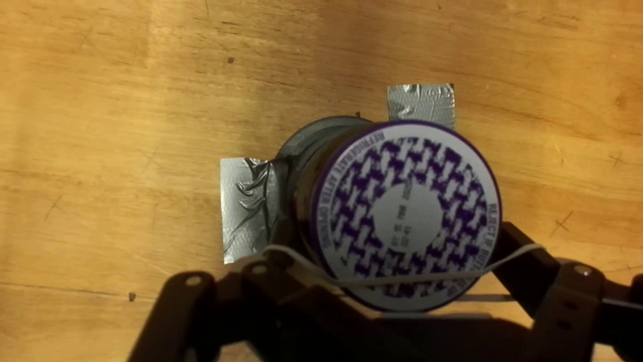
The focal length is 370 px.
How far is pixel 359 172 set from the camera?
0.111 m

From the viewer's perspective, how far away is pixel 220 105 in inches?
9.38

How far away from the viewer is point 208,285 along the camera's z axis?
0.106 m

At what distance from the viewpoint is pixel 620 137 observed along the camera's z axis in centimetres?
27.0

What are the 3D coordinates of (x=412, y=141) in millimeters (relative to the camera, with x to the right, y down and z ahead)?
(27, -13, 113)

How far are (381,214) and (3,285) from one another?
0.251 metres

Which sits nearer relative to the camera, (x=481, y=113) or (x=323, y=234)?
(x=323, y=234)

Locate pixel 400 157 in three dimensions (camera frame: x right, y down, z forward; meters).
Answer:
(0.024, -0.008, 0.113)

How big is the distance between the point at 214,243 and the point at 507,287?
17.2cm

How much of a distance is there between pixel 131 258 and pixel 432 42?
0.802 ft

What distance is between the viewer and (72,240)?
0.232m

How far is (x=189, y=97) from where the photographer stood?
236 millimetres

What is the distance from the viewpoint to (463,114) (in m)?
0.256

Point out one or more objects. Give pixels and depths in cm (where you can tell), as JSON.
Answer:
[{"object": "pale rubber band", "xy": [427, 277]}, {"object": "smooth printed lid", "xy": [408, 216], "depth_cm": 11.4}, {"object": "silver tape", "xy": [246, 206], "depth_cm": 24.0}]

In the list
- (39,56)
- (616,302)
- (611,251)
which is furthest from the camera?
(611,251)

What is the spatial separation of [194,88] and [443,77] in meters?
0.167

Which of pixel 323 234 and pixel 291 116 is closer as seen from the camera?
pixel 323 234

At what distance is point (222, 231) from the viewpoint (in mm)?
241
